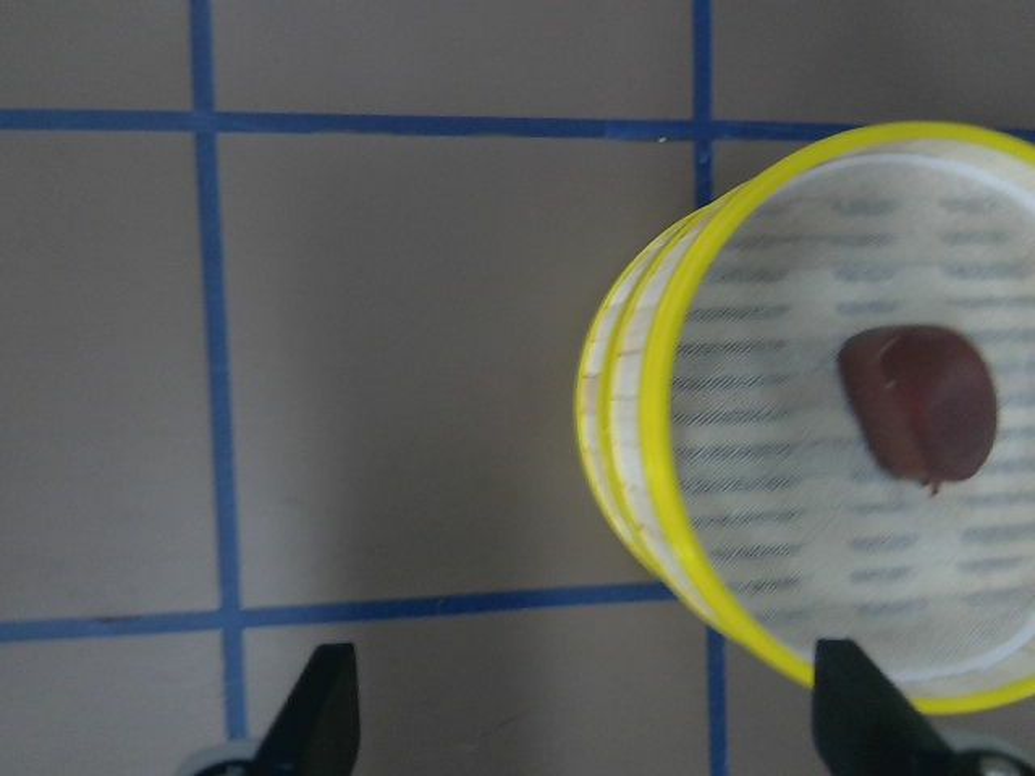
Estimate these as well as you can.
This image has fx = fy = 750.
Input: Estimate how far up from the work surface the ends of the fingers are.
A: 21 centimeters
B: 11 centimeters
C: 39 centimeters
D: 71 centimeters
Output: A
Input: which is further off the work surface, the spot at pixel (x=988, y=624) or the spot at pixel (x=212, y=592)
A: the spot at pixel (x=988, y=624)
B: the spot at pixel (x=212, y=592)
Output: A
